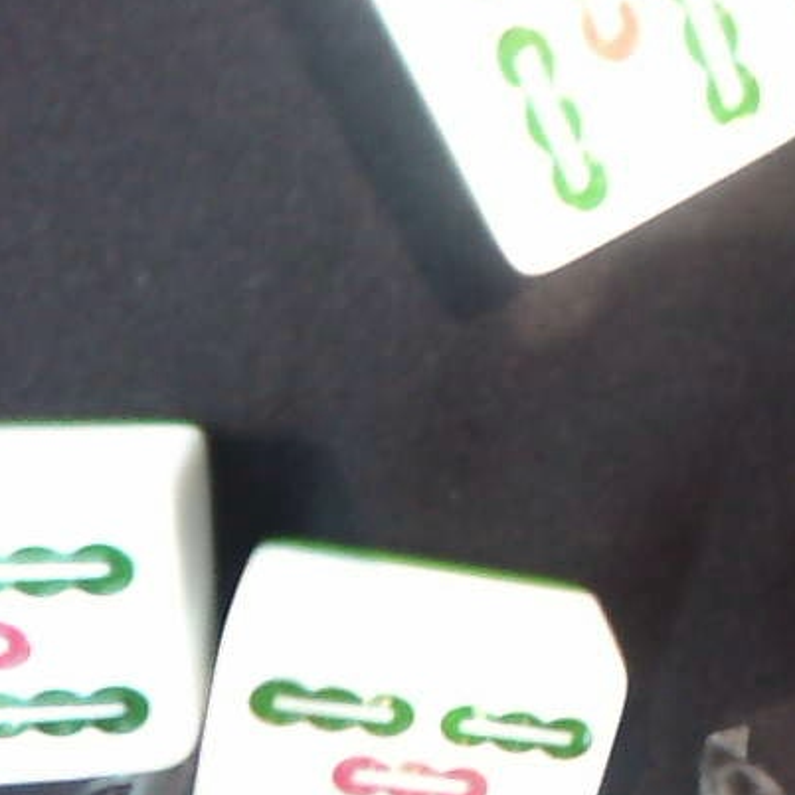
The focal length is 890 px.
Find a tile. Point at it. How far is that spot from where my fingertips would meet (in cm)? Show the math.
Where the fingertips would meet: at (431, 781), depth ≈ 9.5 cm
Tile: at (402, 734), depth ≈ 10.2 cm
Ahead = object depth - fingertip depth = 10.2 - 9.5 = 0.7 cm
Right of the fingertips ≈ -0.4 cm
Down from the fingertips ≈ -0.2 cm
Distance = sqrt(ahead^2 + right^2 + down^2) = sqrt(0.7^2 + (-0.4)^2 + (-0.2)^2) = 0.8 cm
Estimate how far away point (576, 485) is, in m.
0.119
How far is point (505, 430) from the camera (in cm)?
11.5
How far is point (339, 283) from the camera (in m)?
0.106
